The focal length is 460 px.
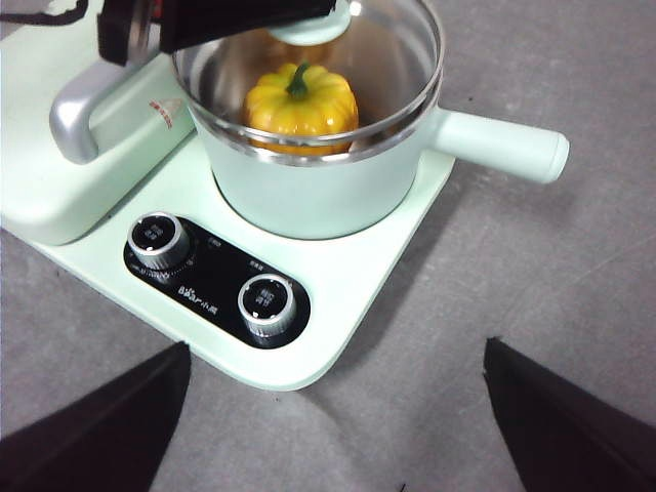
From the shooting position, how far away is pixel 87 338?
33.5 centimetres

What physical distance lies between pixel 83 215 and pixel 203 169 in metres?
0.086

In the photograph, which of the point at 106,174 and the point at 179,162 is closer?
the point at 106,174

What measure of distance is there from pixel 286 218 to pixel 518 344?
192mm

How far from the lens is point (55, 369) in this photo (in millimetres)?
324

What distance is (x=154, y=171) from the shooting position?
1.115 feet

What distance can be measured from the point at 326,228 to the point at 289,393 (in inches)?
4.59

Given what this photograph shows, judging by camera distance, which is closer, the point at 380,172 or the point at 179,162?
the point at 380,172

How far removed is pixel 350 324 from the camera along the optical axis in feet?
0.935

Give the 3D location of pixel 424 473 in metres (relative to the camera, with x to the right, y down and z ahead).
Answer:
(0.056, 0.145, 0.295)

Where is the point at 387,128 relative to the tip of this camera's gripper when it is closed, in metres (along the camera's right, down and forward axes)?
(0.026, -0.091, 0.121)

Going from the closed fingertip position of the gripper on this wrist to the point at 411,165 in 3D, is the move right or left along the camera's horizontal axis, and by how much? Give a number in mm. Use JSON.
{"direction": "right", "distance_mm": 48}

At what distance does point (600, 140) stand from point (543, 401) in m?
0.421

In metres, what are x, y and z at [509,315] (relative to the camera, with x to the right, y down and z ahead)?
(0.131, 0.053, 0.349)

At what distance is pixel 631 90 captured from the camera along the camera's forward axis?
18.44 inches

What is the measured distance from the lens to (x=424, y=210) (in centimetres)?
33.2

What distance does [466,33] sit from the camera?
50.9cm

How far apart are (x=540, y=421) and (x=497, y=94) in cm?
43.1

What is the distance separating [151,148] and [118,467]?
0.278m

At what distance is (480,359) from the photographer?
332mm

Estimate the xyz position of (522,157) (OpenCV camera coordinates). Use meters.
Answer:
(0.111, -0.052, 0.276)

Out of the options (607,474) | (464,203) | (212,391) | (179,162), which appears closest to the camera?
(607,474)

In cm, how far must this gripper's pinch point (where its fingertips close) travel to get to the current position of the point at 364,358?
21.5

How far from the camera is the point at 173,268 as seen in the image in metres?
0.300

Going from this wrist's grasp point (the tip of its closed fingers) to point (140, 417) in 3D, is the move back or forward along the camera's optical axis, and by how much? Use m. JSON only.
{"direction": "back", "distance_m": 0.026}

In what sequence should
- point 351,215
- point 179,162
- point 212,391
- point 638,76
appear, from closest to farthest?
point 351,215
point 212,391
point 179,162
point 638,76

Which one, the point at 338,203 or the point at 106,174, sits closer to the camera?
the point at 338,203
